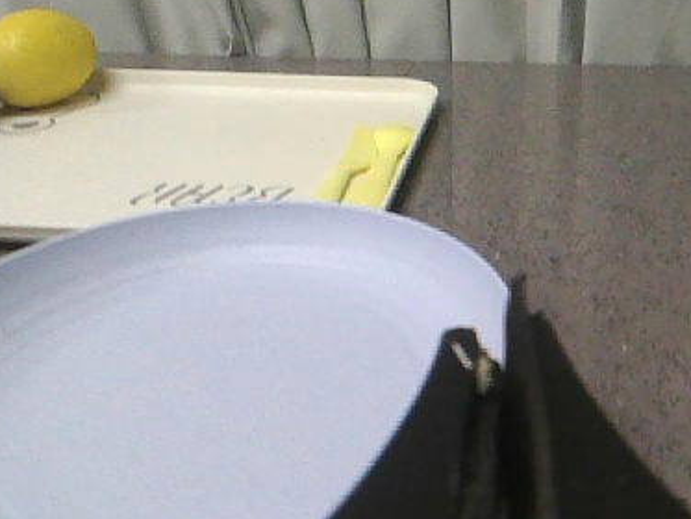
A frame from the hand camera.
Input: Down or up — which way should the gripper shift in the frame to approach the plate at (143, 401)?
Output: down
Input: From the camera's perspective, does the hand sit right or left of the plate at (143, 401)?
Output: right
